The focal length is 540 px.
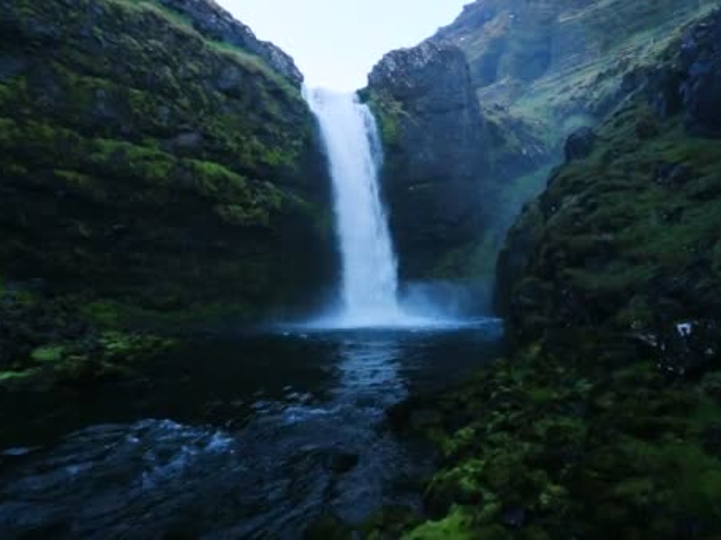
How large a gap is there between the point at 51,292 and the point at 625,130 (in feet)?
127

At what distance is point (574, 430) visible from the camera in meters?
11.6

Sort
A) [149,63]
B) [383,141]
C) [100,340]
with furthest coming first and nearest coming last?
1. [383,141]
2. [149,63]
3. [100,340]

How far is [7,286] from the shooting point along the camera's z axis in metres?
32.5

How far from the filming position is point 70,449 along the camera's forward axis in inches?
569

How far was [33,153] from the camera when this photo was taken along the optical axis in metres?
34.0

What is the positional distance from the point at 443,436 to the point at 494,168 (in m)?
55.9

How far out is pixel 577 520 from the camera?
26.7 feet

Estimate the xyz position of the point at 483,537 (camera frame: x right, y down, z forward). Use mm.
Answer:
(1886, 4109, 8194)

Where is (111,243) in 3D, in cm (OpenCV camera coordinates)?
(-1662, -175, 3683)

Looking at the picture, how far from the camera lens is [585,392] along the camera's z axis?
13.6 meters

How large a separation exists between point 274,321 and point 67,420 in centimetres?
2713

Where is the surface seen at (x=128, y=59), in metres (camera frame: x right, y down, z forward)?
(-16.54, -15.13, 39.36)

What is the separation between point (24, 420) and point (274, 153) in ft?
107

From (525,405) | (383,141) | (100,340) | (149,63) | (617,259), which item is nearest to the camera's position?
(525,405)

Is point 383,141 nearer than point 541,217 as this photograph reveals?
No

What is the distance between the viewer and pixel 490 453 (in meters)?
11.5

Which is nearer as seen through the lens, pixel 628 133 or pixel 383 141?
pixel 628 133

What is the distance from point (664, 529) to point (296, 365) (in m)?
19.1

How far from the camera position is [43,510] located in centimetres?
1101

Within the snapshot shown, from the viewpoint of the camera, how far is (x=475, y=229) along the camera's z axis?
5877 centimetres

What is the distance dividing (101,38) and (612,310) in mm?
37792

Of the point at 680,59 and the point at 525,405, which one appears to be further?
the point at 680,59
